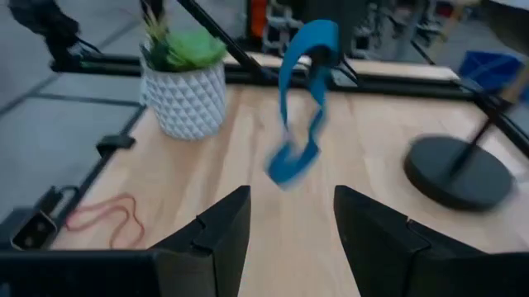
the white pot located at [184, 95] L-R distance from jaws ... Left by 13.7 centimeters
remaining stroke from the jaw tips to the white pot located at [184, 95] ... 32.0 centimeters
